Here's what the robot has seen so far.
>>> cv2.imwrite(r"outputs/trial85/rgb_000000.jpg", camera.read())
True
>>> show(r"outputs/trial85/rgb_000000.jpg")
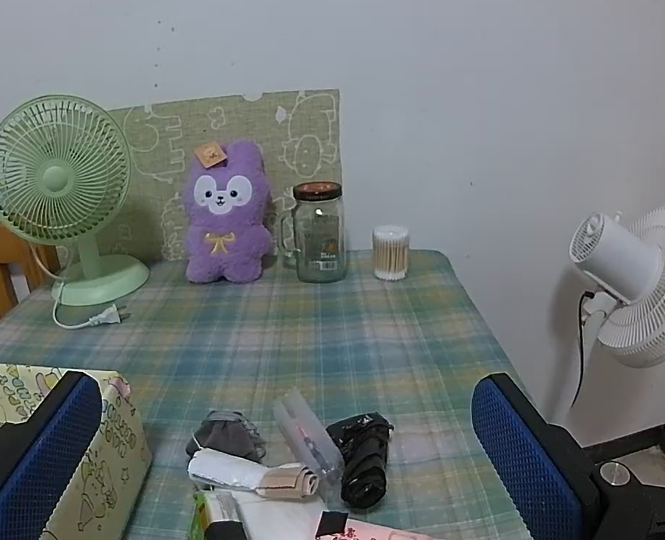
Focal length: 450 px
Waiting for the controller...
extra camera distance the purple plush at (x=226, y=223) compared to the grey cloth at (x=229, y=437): 32.1 centimeters
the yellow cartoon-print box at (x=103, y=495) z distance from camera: 24.4 centimeters
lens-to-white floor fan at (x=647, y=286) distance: 61.2 centimeters
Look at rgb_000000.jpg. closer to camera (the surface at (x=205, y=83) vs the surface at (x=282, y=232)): the surface at (x=205, y=83)
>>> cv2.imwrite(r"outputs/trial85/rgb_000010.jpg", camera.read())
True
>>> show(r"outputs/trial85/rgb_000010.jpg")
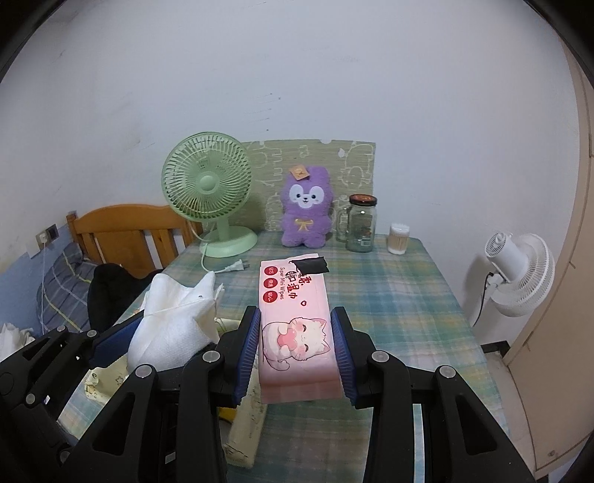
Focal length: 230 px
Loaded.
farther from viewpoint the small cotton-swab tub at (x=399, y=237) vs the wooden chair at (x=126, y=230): the wooden chair
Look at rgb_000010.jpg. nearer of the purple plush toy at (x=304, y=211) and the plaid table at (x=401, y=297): the plaid table
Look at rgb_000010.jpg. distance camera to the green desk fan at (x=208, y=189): 46.0 centimeters
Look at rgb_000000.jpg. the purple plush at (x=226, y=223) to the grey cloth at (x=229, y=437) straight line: 38.9 centimeters
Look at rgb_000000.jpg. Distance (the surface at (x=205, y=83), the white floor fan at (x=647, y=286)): 80.5 centimeters
